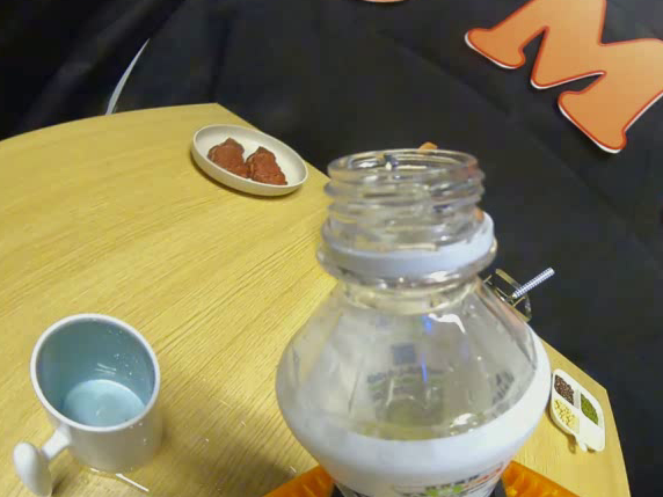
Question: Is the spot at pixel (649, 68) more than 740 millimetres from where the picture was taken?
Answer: Nope

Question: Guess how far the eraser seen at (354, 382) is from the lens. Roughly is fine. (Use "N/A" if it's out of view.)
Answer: N/A

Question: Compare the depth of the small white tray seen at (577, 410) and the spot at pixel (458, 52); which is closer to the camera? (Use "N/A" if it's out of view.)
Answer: The small white tray seen at (577, 410)

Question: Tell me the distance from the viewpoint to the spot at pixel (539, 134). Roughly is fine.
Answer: 541 millimetres

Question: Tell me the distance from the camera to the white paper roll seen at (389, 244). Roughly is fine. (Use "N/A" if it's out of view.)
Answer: N/A

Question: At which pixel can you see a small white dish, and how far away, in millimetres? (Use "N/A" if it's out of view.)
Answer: (248, 159), 630 millimetres

